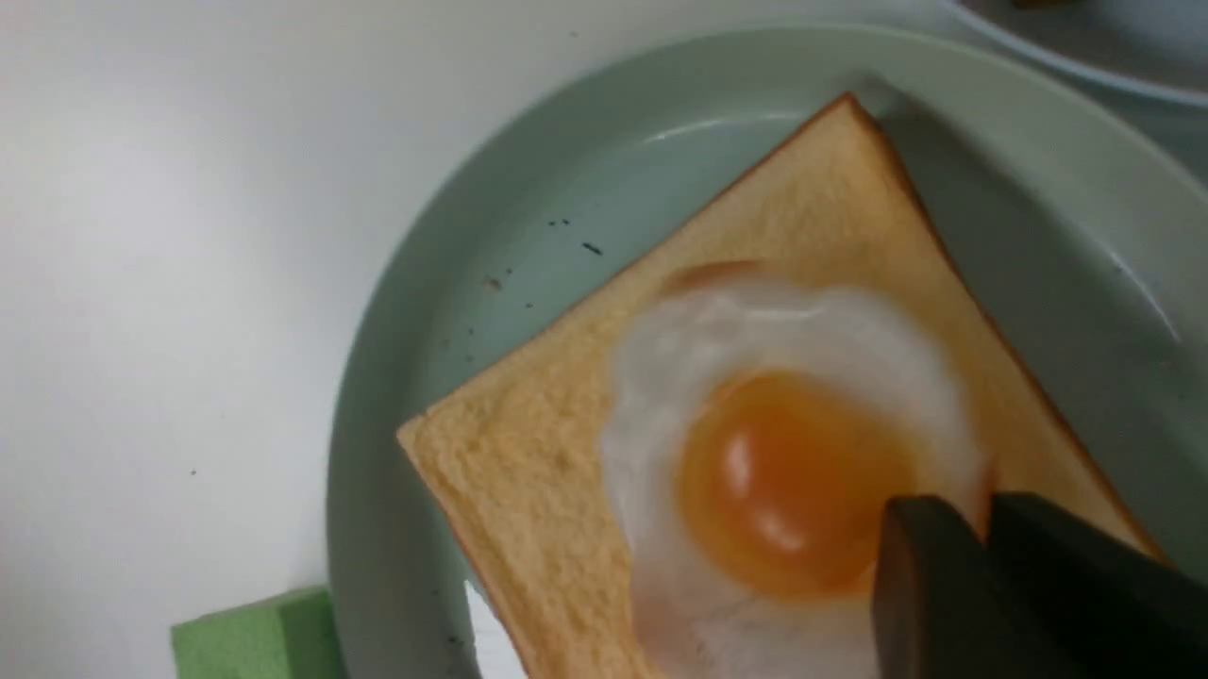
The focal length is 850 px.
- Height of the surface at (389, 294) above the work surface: 23 mm
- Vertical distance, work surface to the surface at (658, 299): 26 mm
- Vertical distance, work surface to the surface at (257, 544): 0 mm
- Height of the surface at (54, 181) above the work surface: 0 mm
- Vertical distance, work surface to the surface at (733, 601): 28 mm
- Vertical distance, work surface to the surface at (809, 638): 28 mm
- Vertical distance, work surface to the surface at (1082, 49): 15 mm
